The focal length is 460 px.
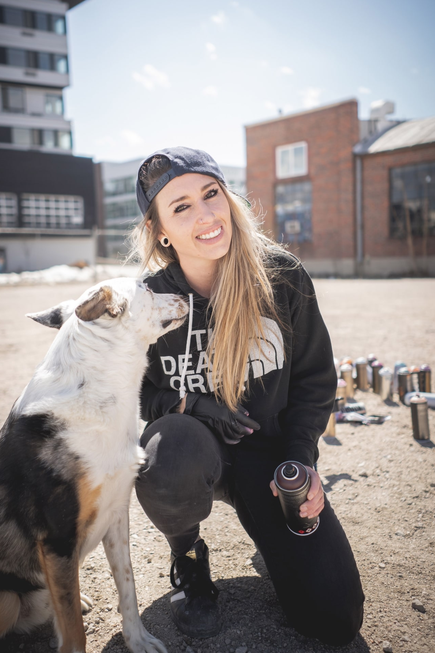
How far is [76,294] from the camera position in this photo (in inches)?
617

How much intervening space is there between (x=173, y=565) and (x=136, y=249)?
5.85 ft

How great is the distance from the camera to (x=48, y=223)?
34.4 meters

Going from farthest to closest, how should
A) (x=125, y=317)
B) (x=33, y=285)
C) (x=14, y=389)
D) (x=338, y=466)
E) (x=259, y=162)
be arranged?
(x=259, y=162)
(x=33, y=285)
(x=14, y=389)
(x=338, y=466)
(x=125, y=317)

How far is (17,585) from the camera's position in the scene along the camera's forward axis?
1860 millimetres

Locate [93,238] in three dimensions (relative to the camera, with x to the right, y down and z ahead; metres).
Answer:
(-8.70, -6.20, 31.12)

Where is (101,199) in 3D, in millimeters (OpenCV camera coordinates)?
(-15421, -16870, 58744)

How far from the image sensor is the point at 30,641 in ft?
6.94

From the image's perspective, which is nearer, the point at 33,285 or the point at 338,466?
the point at 338,466

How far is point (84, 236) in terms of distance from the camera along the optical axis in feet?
104

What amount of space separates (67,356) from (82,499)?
59 cm

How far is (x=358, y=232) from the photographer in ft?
80.5

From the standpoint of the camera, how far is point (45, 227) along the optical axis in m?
34.3

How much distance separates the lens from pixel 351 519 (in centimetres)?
287

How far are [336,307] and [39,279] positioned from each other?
656 inches

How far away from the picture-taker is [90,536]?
1.88 m

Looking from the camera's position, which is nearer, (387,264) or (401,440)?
(401,440)

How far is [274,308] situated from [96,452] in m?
1.16

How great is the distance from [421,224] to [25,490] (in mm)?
24214

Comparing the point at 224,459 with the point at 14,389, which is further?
the point at 14,389

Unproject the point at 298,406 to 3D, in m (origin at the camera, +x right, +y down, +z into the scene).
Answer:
(0.42, 0.40, 2.42)

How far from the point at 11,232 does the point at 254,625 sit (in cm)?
2788

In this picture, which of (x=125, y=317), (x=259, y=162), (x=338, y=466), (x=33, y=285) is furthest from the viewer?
(x=259, y=162)
